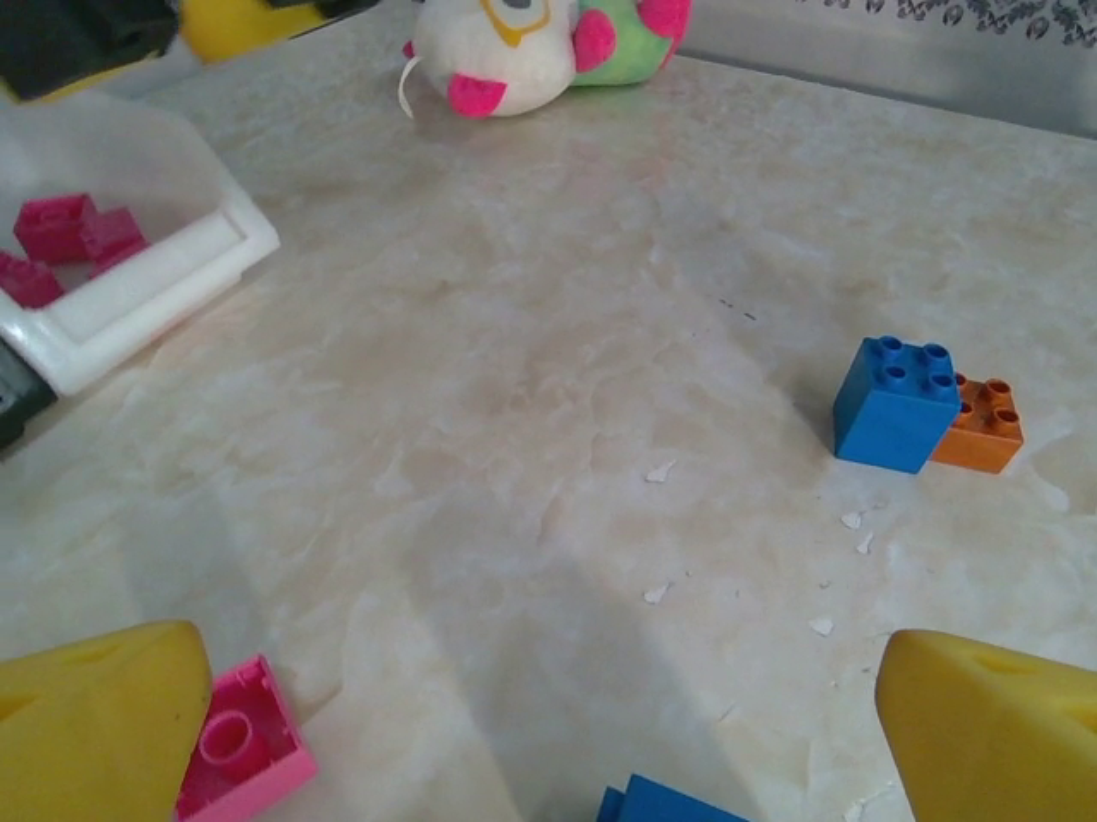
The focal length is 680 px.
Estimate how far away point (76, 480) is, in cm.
25.8
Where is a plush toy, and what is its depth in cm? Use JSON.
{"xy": [501, 59], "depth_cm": 43.2}
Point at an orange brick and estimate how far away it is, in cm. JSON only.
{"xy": [984, 437], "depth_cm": 25.2}
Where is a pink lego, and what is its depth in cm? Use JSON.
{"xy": [47, 226], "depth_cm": 33.4}
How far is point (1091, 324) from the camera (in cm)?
32.7
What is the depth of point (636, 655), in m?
0.212
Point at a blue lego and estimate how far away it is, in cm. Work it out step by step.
Pixel: (897, 403)
Opposite edges: (884, 466), (910, 345)
Size in pixels = √((910 − 884)² + (466 − 345)²) = 124 px
True size ≈ 4.7 cm
Distance from the camera = focal length × true size ÷ size in pixels = 680 × 4.7 ÷ 124 = 25.8 cm
